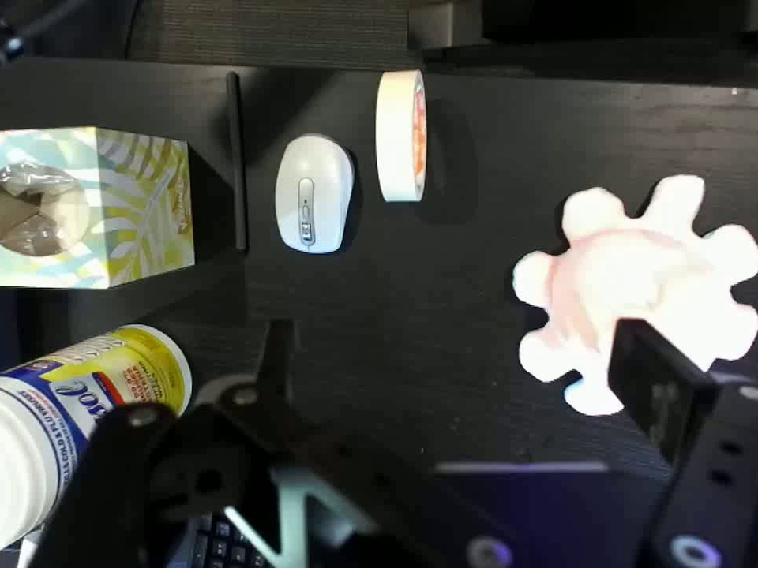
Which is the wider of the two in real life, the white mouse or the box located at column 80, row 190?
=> The box.
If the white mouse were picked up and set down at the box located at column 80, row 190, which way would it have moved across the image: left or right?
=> Left.
